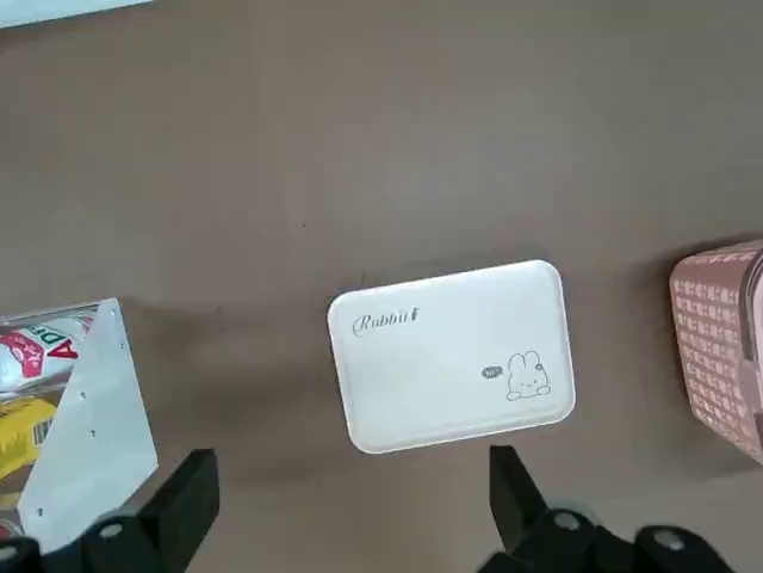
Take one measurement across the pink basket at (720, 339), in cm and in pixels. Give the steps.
Real size ~ 22.4 cm
Opposite edges: (715, 250), (715, 432)
Size in the image = 432 - 250 = 182 px
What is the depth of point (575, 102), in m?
0.579
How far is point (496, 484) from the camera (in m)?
0.128
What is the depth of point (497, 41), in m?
0.570
